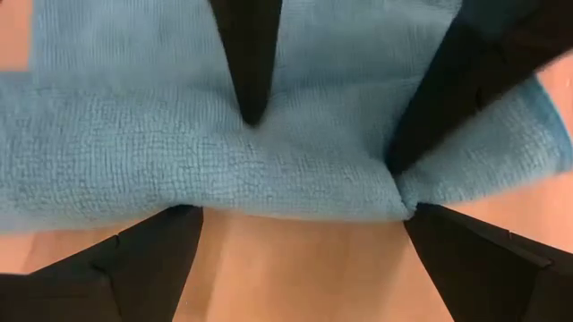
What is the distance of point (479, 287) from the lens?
74mm

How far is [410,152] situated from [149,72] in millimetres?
105

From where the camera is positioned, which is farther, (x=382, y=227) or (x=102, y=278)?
(x=382, y=227)

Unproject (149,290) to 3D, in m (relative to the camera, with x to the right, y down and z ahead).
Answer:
(-0.033, 0.031, 0.070)

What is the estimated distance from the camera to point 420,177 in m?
0.101

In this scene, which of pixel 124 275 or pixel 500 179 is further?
pixel 500 179

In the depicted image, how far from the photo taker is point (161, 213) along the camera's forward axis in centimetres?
8.6

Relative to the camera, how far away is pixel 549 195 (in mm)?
106

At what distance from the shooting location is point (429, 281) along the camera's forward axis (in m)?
0.103

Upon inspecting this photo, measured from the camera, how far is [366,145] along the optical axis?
10.6 cm

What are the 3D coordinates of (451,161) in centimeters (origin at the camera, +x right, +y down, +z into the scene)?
(5.6, 0.0, 9.8)

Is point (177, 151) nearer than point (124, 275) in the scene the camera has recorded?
No

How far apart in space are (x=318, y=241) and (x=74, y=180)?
0.084m

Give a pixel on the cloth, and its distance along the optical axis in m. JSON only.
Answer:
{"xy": [403, 197], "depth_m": 0.101}

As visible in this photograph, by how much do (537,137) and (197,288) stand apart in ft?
0.410

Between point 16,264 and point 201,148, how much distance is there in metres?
0.087

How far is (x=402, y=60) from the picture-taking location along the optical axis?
0.386 feet

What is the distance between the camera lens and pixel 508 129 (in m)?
0.092
